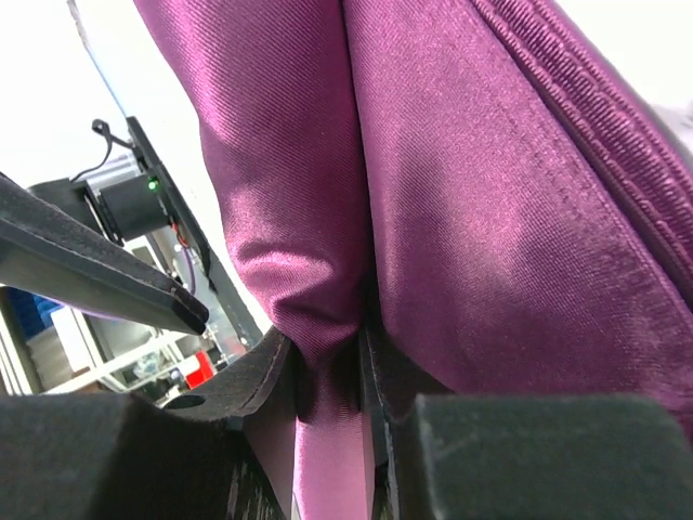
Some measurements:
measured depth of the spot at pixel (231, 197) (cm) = 10.0
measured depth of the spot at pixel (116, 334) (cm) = 220.3
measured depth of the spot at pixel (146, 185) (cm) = 45.5
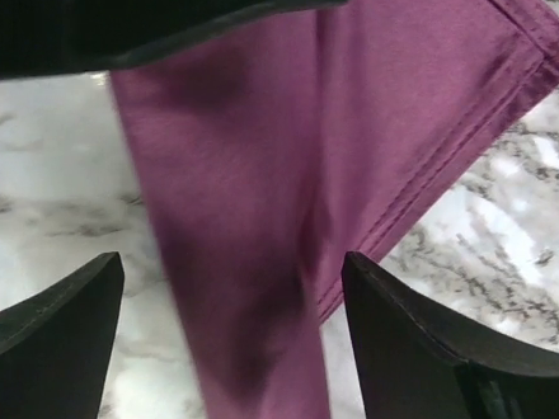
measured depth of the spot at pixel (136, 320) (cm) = 17.9
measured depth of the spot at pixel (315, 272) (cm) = 17.2
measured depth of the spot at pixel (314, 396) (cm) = 17.4
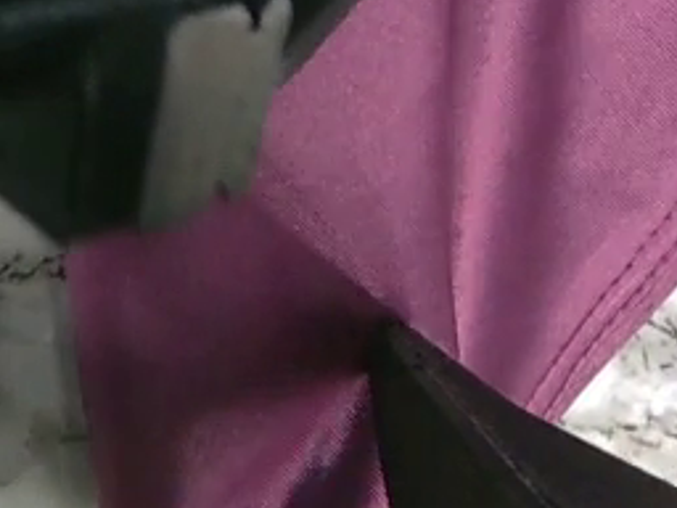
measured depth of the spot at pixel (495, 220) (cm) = 16.9
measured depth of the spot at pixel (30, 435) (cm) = 15.9
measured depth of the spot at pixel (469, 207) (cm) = 16.6
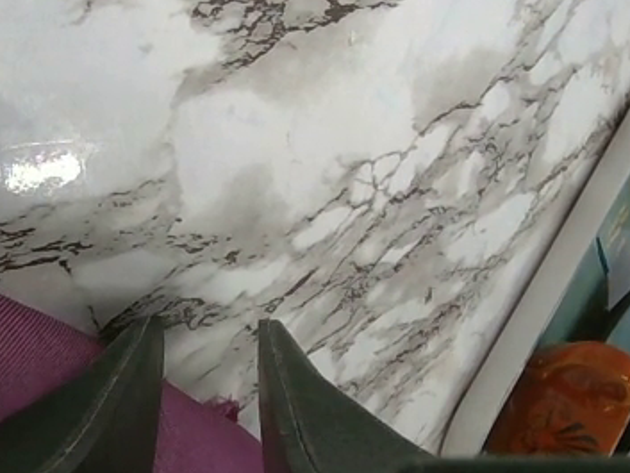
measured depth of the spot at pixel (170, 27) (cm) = 12.6
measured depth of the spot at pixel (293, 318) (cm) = 19.5
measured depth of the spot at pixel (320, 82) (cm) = 16.8
